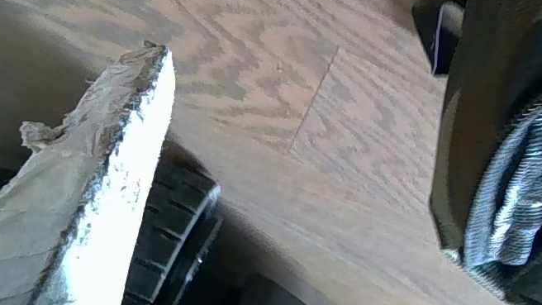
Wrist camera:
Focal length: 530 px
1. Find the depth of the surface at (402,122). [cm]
34.2 cm.
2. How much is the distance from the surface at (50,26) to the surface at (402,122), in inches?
10.7 in.
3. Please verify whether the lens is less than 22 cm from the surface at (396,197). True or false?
False.
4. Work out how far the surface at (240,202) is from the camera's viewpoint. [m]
0.514 m.
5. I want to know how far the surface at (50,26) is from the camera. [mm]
414 mm.
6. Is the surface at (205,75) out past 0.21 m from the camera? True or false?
True.
